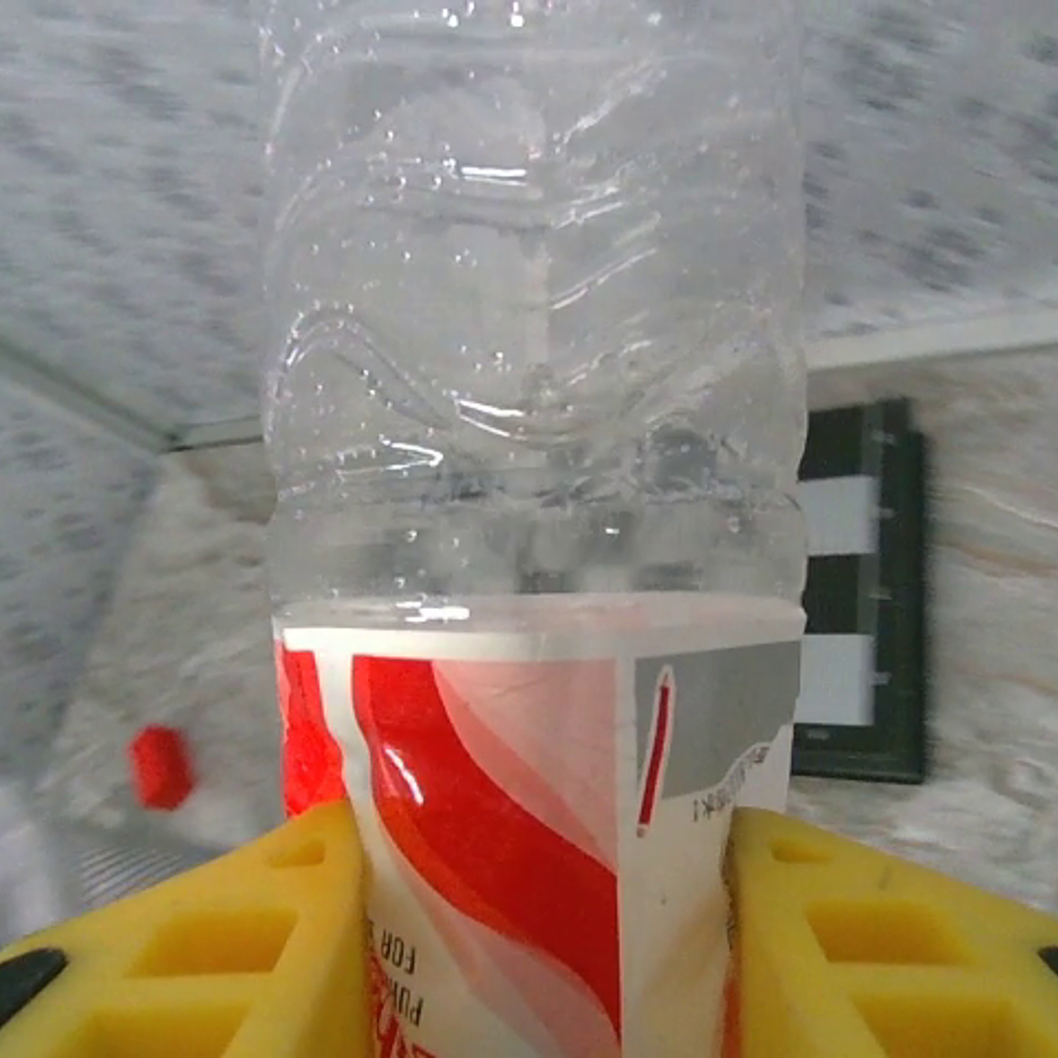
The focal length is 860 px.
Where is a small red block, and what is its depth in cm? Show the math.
Position in the image: (159, 761)
Edge pixels: (153, 725), (169, 809)
Span in the image = √((169 − 153)² + (809 − 725)²) = 86 px
True span ≈ 6.6 cm
Depth = focal length × true span ÷ span in the image = 860 × 6.6 ÷ 86 = 66.0 cm
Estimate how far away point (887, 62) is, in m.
0.349
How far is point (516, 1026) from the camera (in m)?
0.074
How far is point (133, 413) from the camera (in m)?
0.887
